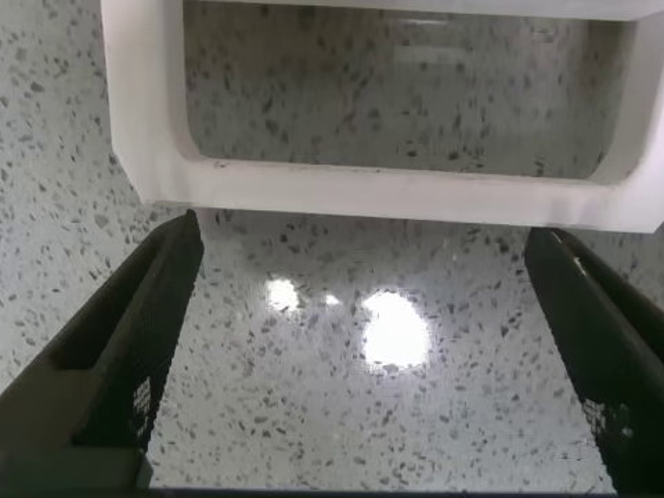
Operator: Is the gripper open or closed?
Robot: The gripper is open, with its two dark fingers spread wide apart.
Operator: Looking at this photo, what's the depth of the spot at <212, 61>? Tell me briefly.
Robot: Somewhere near 5.7 in.
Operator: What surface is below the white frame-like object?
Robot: A shiny speckled floor.
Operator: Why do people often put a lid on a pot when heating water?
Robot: A lid keeps the heat in, so the water boils faster.
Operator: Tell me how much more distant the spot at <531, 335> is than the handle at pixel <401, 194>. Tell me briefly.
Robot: Approximately 1.9 in.
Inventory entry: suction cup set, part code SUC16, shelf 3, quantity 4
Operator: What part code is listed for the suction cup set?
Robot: The part code listed is SUC16.
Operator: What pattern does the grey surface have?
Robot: It is covered in small, irregular darker grey specks.
